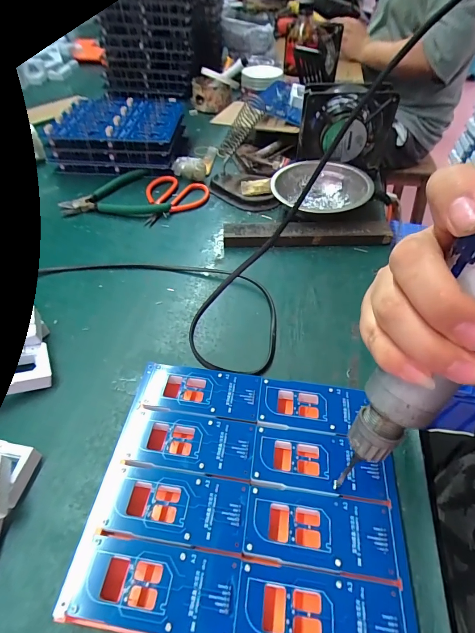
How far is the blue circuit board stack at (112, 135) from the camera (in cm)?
55.7
